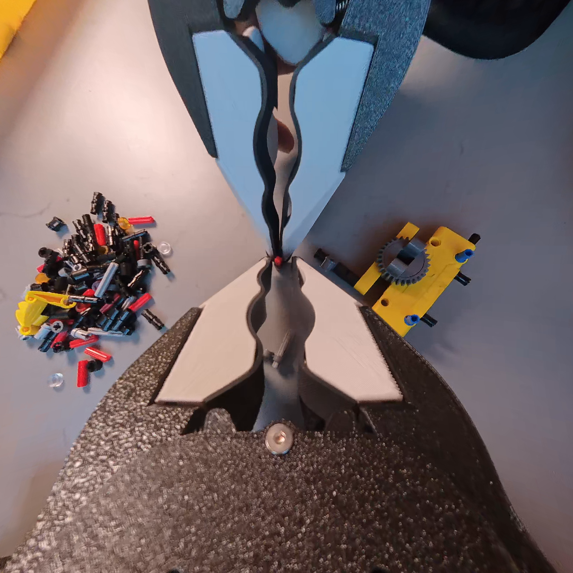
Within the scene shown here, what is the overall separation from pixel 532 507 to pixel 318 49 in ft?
0.81

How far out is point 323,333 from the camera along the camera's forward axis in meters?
0.09

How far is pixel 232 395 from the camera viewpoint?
2.61 inches

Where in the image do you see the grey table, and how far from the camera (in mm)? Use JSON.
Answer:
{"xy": [480, 139], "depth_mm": 170}

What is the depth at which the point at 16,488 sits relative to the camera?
0.14 meters

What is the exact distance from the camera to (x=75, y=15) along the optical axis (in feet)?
0.65

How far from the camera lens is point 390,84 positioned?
8.5 cm

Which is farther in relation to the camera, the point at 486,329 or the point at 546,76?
the point at 546,76

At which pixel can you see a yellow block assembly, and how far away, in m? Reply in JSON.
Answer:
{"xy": [412, 306], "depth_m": 0.140}

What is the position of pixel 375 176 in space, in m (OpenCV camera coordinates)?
(0.062, -0.077, 0.169)

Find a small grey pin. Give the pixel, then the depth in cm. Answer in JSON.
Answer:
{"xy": [283, 344], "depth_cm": 15.0}

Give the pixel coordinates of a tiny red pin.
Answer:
(277, 261)

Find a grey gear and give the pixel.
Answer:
[403,263]

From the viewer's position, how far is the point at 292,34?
0.10 m

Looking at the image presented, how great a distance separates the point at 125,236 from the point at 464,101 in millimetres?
259

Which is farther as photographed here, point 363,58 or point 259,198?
point 259,198

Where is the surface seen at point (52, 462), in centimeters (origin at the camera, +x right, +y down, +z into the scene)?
(-14.3, 10.7, 14.7)

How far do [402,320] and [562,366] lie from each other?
0.341 feet

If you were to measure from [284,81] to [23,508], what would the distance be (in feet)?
1.08

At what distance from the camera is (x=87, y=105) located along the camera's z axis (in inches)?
7.28

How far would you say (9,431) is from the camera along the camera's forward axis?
15.0cm

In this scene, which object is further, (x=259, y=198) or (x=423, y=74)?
(x=423, y=74)
